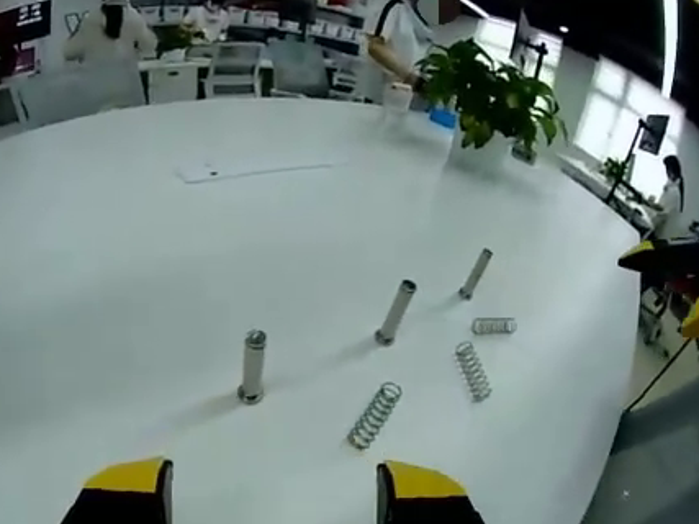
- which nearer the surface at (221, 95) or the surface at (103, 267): surface at (103, 267)
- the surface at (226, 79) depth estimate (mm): 2527
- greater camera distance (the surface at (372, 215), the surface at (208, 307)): surface at (372, 215)
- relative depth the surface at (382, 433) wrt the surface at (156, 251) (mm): -90
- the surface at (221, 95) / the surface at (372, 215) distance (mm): 2725
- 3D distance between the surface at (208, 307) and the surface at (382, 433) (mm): 165
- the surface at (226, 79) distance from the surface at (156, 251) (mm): 2833
